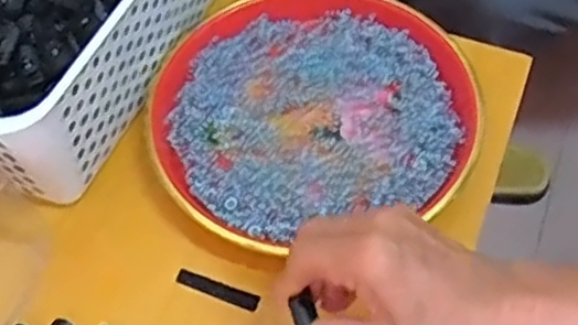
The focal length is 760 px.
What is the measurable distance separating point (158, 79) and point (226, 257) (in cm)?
13.8

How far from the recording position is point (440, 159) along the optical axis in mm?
497

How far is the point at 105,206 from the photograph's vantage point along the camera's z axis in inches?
19.99

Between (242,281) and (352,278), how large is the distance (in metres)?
0.14

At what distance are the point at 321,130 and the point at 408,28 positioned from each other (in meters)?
0.10

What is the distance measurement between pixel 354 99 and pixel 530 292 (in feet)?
0.73

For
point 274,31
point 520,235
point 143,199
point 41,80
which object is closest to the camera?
point 41,80

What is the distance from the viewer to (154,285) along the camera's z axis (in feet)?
1.56

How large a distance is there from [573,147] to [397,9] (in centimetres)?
63.9

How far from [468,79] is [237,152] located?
6.61 inches

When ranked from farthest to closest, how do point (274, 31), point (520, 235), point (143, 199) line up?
point (520, 235) > point (274, 31) > point (143, 199)

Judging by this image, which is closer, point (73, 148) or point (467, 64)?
point (73, 148)

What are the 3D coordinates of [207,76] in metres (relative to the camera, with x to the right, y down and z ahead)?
(-0.058, -0.062, 0.548)

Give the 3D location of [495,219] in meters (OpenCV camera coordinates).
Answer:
(0.287, 0.080, 1.051)

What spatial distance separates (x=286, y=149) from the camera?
1.699 feet

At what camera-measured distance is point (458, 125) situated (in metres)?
0.51

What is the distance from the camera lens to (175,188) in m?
0.48

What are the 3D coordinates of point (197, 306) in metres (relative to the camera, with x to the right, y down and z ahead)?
(-0.055, 0.087, 0.465)

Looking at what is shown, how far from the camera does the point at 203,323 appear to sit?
0.46m

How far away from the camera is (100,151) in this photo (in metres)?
0.51

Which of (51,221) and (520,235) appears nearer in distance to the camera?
(51,221)

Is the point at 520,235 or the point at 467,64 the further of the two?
the point at 520,235

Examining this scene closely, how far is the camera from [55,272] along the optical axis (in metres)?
0.48
